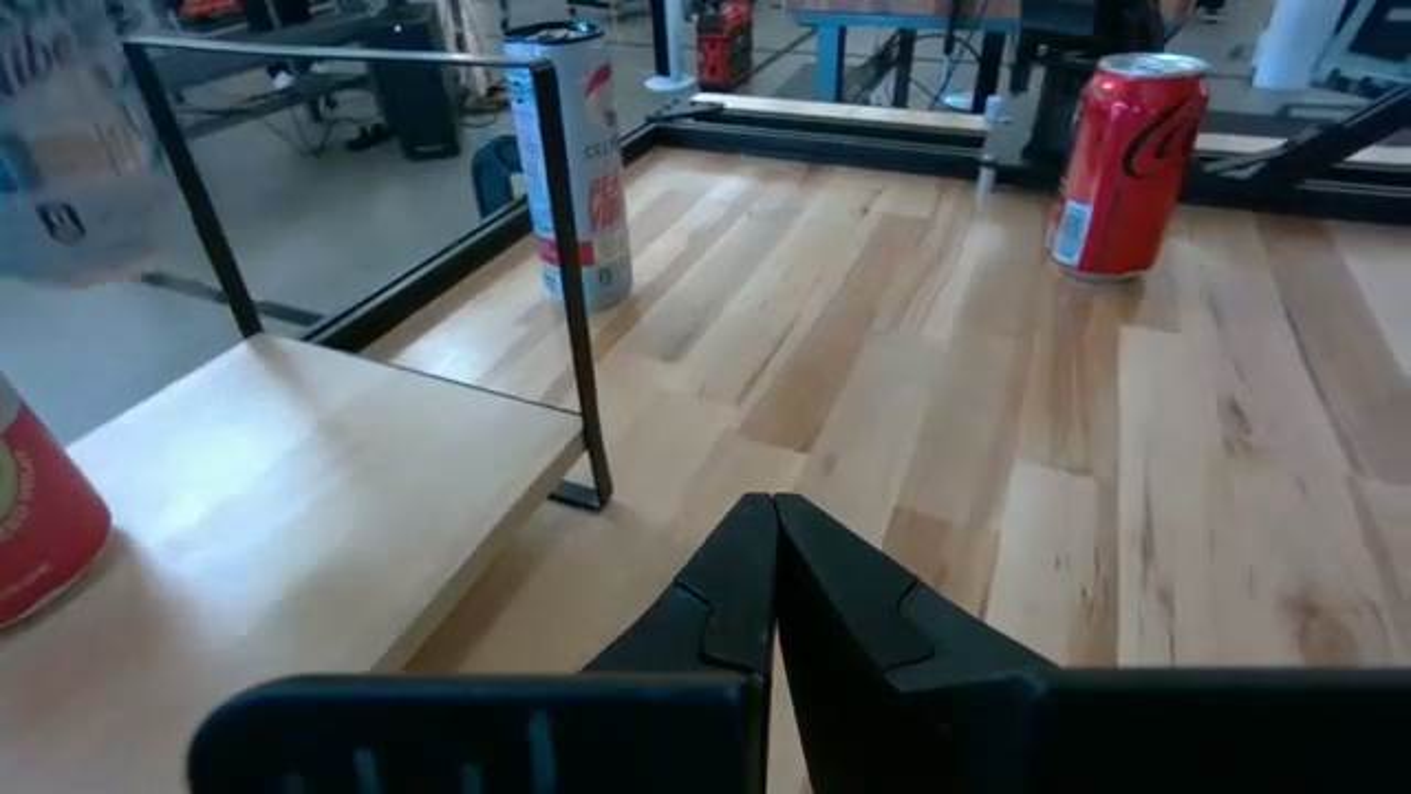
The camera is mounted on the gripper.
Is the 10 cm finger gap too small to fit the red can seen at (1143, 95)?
no
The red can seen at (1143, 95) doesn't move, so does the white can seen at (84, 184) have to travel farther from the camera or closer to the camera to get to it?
farther
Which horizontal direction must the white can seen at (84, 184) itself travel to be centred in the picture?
right
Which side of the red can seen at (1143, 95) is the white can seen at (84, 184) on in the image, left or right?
left
